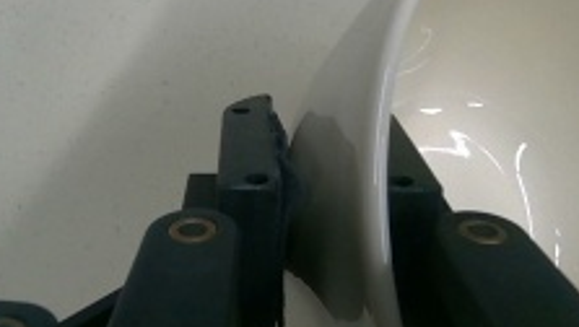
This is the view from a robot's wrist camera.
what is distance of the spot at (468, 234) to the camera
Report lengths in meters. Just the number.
0.077
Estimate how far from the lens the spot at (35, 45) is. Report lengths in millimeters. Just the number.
142
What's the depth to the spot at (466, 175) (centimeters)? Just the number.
17.2
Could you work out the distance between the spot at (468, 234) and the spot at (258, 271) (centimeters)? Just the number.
3.0
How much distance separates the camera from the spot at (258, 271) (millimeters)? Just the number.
82
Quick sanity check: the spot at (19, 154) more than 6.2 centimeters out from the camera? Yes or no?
Yes.
